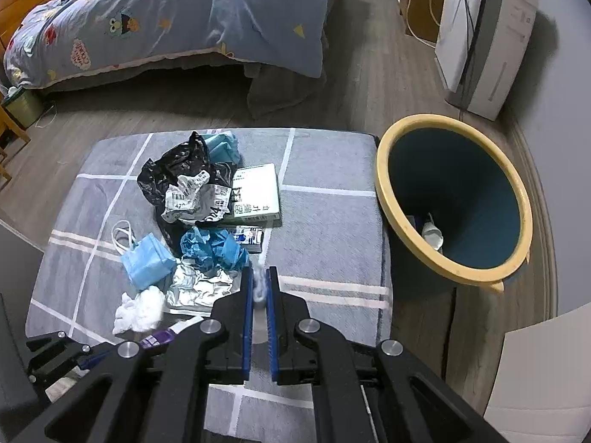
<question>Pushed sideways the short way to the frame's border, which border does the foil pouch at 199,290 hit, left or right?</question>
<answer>Left.</answer>
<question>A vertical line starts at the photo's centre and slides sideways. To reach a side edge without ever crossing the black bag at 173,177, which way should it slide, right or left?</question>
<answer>Right.</answer>
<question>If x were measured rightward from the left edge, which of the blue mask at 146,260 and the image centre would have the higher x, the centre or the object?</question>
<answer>The centre.</answer>
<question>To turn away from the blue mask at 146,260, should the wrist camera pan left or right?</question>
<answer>Right.</answer>
